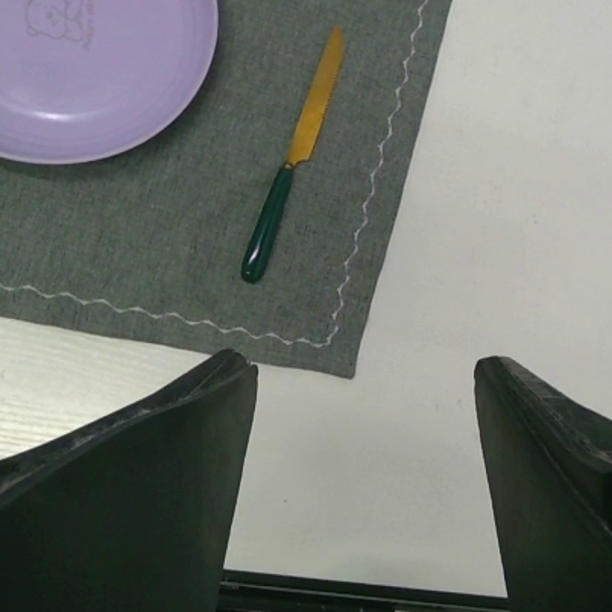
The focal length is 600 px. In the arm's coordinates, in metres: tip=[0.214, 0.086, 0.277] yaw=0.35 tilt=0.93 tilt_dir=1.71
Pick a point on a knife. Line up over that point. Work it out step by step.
Knife: pixel (313, 108)
Going straight down, the gripper lands at: (265, 329)
Gap right in the picture ≈ 0.033 m
Gap up in the picture ≈ 0.155 m
Picture right, in the arm's axes = (cos(yaw), sin(yaw)) = (cos(0.35), sin(0.35)) = (0.939, 0.343)
Picture up, in the arm's axes = (-sin(yaw), cos(yaw)) = (-0.343, 0.939)
Move = gap right · picture right + gap up · picture up = 0.033 · (0.939, 0.343) + 0.155 · (-0.343, 0.939) = (-0.022, 0.157) m
Goal = tip + move = (0.214, 0.086) + (-0.022, 0.157) = (0.192, 0.243) m
Length of the move = √((-0.022)² + 0.157²) = 0.159 m
Lined up already (within 0.02 m)? 0.159 ≥ 0.02, so no
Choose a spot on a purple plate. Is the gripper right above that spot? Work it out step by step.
Purple plate: pixel (47, 47)
Going straight down, the gripper lands at: (265, 329)
Gap right in the picture ≈ -0.138 m
Gap up in the picture ≈ 0.178 m
Picture right, in the arm's axes = (cos(yaw), sin(yaw)) = (cos(0.35), sin(0.35)) = (0.939, 0.343)
Picture up, in the arm's axes = (-sin(yaw), cos(yaw)) = (-0.343, 0.939)
Move = gap right · picture right + gap up · picture up = -0.138 · (0.939, 0.343) + 0.178 · (-0.343, 0.939) = (-0.191, 0.120) m
Goal = tip + move = (0.214, 0.086) + (-0.191, 0.120) = (0.023, 0.206) m
Length of the move = √((-0.191)² + 0.120²) = 0.226 m
Lined up (within 0.02 m)? 0.226 ≥ 0.02, so no
